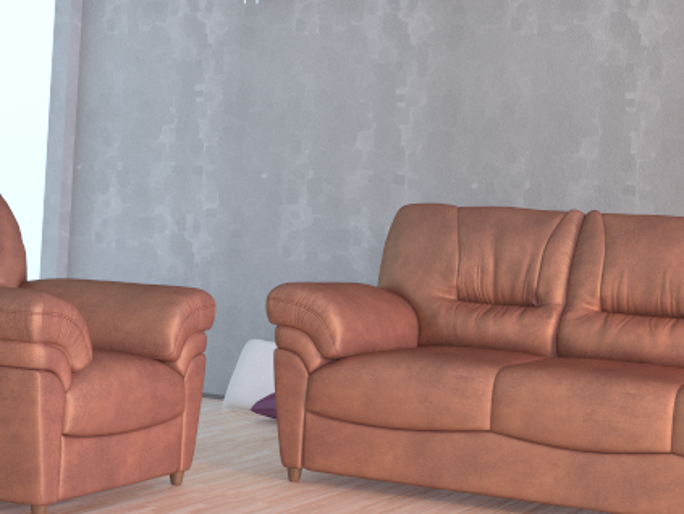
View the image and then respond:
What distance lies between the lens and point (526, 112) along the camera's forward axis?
20.2ft

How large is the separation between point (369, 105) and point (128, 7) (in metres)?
1.41

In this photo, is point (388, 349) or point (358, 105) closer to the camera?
point (388, 349)

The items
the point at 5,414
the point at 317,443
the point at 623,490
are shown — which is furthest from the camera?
the point at 317,443

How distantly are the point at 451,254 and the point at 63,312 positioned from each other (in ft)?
5.78

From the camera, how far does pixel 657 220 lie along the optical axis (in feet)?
16.4

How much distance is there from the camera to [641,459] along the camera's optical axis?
4187mm

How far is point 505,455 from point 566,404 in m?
0.26

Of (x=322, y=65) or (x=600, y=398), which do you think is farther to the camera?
(x=322, y=65)

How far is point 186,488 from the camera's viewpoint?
449cm

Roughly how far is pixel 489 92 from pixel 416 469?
2.27 meters

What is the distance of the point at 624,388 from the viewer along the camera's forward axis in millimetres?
4212

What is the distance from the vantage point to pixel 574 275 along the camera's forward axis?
16.4ft

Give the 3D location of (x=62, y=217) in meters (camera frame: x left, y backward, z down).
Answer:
(1.38, -7.15, -0.20)

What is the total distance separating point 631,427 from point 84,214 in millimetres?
3738

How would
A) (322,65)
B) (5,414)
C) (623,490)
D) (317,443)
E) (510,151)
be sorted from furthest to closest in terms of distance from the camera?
(322,65), (510,151), (317,443), (623,490), (5,414)

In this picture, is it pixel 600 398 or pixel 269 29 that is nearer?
pixel 600 398

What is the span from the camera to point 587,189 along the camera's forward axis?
6.05m

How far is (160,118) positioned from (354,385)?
280 cm

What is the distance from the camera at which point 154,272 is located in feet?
22.9

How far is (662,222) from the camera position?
499 centimetres

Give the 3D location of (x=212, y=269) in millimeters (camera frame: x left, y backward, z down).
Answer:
(614, -6847, 58)

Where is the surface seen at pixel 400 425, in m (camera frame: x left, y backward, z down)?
(-0.18, -4.51, 0.53)
